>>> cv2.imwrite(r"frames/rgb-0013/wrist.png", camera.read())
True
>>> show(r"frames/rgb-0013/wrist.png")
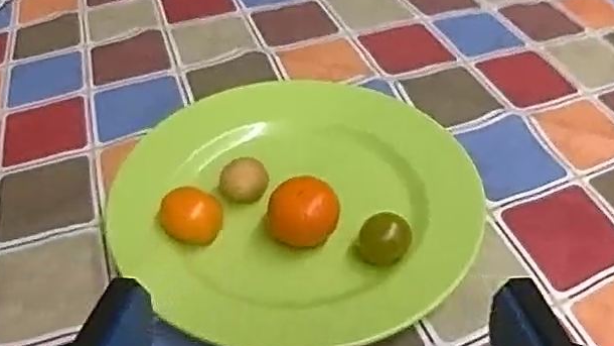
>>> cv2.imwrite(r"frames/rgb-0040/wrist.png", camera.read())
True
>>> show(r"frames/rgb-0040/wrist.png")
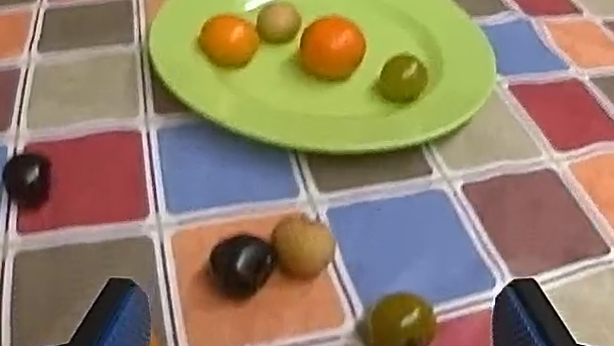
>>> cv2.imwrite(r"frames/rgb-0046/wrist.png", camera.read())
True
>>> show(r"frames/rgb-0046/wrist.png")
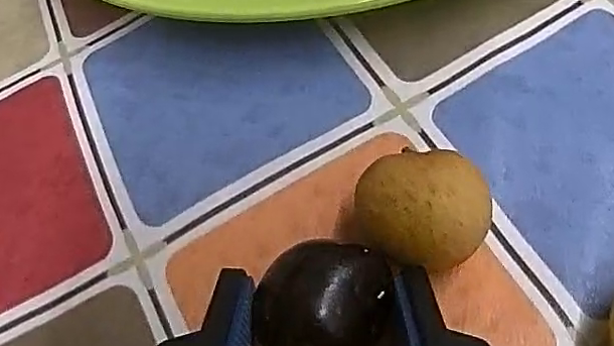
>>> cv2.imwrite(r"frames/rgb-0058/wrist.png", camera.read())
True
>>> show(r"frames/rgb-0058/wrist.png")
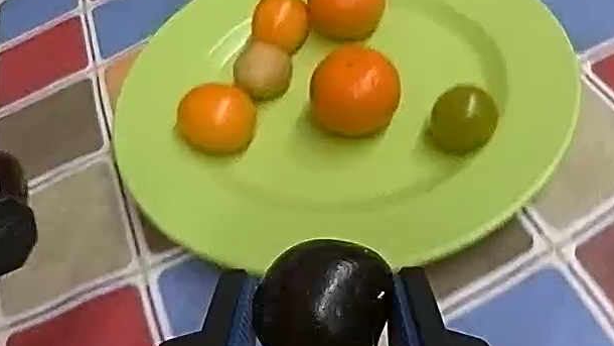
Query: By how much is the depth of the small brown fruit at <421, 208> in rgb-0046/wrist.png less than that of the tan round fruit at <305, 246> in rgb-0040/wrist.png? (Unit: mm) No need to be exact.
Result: 142 millimeters
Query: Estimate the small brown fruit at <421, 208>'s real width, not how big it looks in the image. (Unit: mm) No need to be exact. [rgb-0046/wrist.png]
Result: 28 millimeters
